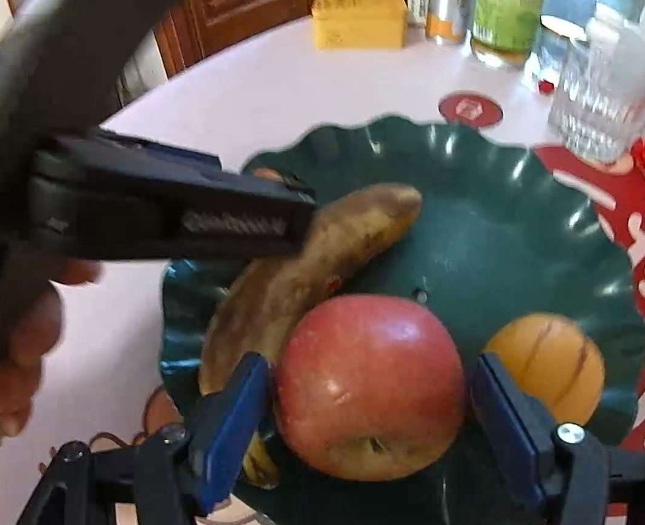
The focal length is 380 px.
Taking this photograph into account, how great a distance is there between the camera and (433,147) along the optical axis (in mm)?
221

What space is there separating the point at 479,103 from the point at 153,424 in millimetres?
341

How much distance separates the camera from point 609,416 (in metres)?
0.114

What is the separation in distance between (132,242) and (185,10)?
3.701 ft

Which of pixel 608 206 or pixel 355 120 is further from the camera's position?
pixel 355 120

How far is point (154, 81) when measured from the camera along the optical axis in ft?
3.722

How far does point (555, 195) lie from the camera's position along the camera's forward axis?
0.187 metres

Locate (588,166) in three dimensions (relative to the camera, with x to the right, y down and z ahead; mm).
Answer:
(211, -78, 235)

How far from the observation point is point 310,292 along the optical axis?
156mm

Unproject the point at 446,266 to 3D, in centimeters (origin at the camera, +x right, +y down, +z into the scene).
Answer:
(6.4, 0.2, 18.6)

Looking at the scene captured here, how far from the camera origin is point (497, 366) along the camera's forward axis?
9.6cm

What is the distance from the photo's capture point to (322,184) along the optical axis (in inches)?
8.71

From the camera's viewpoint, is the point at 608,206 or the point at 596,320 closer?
the point at 596,320

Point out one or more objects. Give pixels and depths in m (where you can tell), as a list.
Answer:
- apple (369,383): 0.094 m
- yellow fruit (549,365): 0.103 m
- yellow tin (359,15): 0.335 m
- green bowl (569,231): 0.178 m
- glass (593,102)

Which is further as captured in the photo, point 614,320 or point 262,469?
point 614,320

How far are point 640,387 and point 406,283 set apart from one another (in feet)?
0.481

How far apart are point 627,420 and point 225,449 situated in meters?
0.155

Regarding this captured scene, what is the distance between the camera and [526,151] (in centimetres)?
20.3
